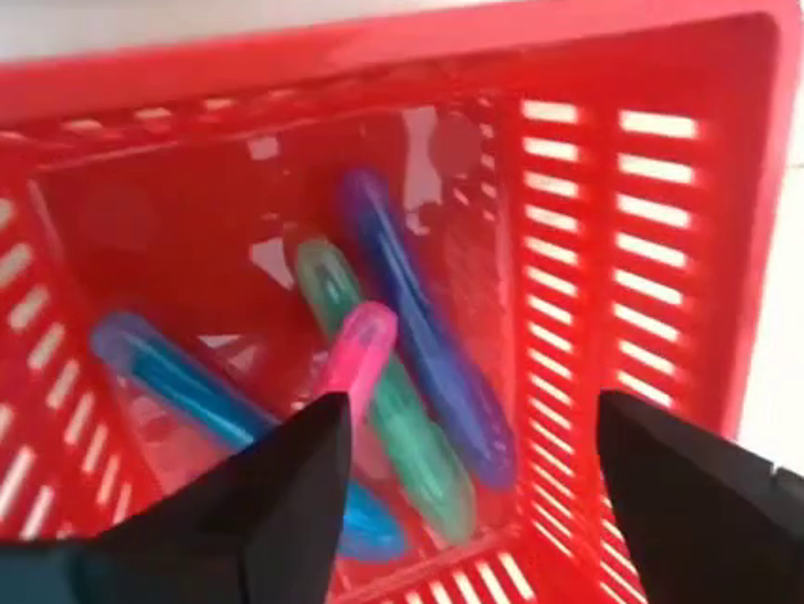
Prompt: For the next grasp on the green marker @ column 389, row 416, shift left or shift right? Return JSON.
Response: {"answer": "left"}

Prompt: Work out where to send the fingers, relative to themselves, to reach the pink marker @ column 363, row 350. I need it in centimeters. Return JSON. Use signs: + is left and down and forward.
Response: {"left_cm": 2.1, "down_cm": -1.1, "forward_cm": 0.9}

Prompt: What is the distance between the camera and the blue marker @ column 193, row 416, in centimeters? Return JSON.
Response: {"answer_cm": 11.6}

Prompt: how should the end effector move to reach the purple marker @ column 419, row 321, relative to itself
I need it in centimeters. Return JSON. Use signs: + is left and down and forward.
Response: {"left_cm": 1.1, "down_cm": -1.1, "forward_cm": 2.3}

Prompt: With respect to the gripper, is the blue marker @ column 193, row 416 located on the left or on the right? Return JSON.
Response: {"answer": "left"}

Prompt: Tell me how much farther the gripper must advance to line up with the green marker @ column 389, row 416. I need it in centimeters. Return JSON.
Response: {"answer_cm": 1.6}

